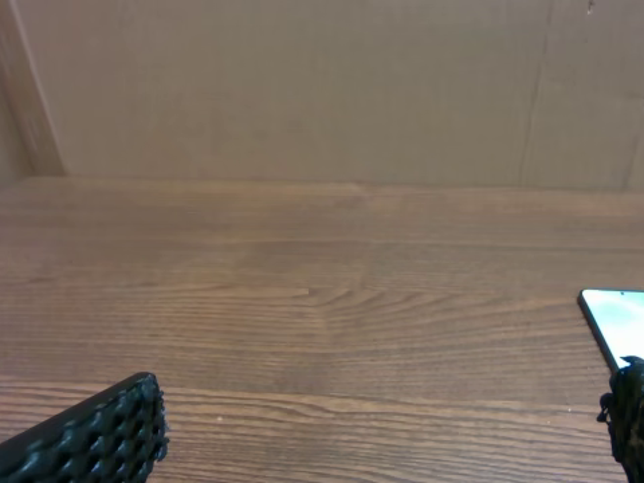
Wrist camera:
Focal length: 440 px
(1) how far left-right is the phone relative to the hand
(Unit: cm) A rough figure will do. Count right as positive.
Solution: +21
(2) Given the gripper's current pointing direction, how far ahead of the fingertips is the phone (cm)? A rough figure will do.
Solution: 21
